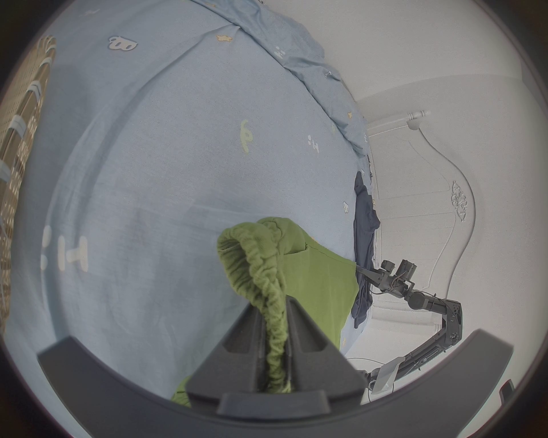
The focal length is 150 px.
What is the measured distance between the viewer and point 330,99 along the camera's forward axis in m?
0.405

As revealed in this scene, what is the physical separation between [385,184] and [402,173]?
133mm

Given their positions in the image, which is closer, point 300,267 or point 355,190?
point 300,267

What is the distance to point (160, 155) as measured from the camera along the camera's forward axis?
11.1 centimetres

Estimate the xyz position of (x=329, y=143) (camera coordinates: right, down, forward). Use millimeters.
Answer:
(168, -232, 404)

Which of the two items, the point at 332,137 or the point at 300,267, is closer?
the point at 300,267

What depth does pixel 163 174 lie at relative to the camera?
0.373 ft

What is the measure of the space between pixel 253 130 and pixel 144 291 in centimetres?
23.3

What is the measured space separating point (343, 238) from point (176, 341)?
0.426m

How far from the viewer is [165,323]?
10.0 centimetres

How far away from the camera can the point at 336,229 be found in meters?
0.369

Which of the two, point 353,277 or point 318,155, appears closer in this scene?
point 318,155

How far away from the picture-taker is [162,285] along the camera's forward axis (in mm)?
106

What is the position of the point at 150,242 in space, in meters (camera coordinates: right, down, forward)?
(-0.106, 0.020, 0.103)

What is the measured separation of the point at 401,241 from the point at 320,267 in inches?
30.40

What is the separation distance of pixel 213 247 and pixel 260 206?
3.20 inches

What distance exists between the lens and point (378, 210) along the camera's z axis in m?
0.832

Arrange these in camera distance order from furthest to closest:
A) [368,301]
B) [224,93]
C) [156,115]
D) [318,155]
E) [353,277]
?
[368,301]
[353,277]
[318,155]
[224,93]
[156,115]

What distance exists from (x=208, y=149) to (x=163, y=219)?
89 millimetres

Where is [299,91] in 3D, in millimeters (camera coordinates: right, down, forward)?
(68, -343, 319)

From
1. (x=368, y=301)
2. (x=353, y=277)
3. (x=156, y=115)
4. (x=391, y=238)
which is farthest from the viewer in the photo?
(x=391, y=238)

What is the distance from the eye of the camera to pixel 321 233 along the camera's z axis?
1.015 feet

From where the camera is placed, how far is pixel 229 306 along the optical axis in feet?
0.491
